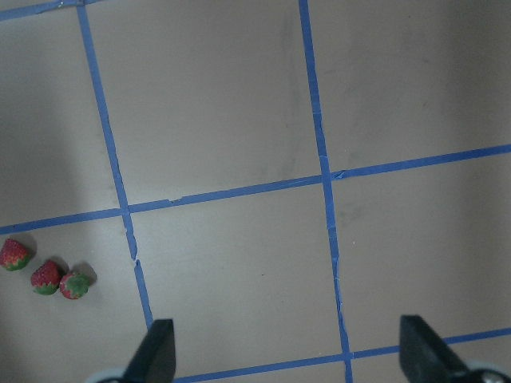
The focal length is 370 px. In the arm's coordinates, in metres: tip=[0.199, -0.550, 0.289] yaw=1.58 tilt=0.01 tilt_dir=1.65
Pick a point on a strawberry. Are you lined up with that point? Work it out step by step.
Strawberry: at (14, 257)
Going straight down, the gripper lands at: (266, 215)
Error right in the image ≈ -0.294 m
Error up in the image ≈ -0.037 m
Image right, in the arm's axes = (cos(yaw), sin(yaw)) = (cos(1.58), sin(1.58)) = (-0.009, 1.000)
Image up, in the arm's axes = (-sin(yaw), cos(yaw)) = (-1.000, -0.009)
Move = error right · image right + error up · image up = -0.294 · (-0.009, 1.000) + (-0.037) · (-1.000, -0.009) = (0.040, -0.294) m
Target = tip + move = (0.199, -0.550) + (0.040, -0.294) = (0.239, -0.844) m
Length of the move = √(0.040² + (-0.294)²) = 0.297 m
Lined up (within 0.02 m)? 0.297 ≥ 0.02, so no
